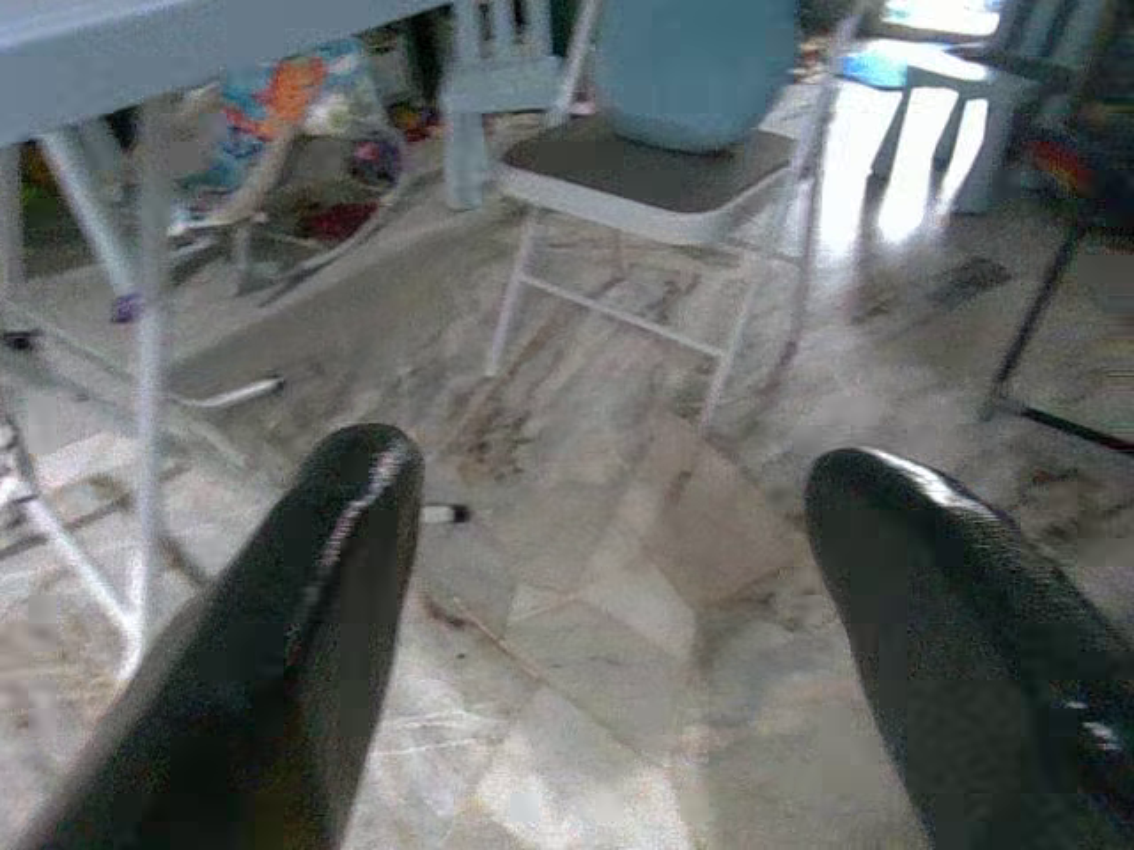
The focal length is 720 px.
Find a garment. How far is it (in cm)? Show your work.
Location: (691, 75)
Edge pixels: (596, 76), (787, 76)
Apparent size = 787 − 596 = 191 px
Actual size ≈ 25.4 cm
Distance = focal length × actual size / apparent size = 720 × 25.4 / 191 = 95.7 cm
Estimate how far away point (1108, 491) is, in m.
1.00
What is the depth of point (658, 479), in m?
1.05
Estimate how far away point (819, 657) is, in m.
0.85
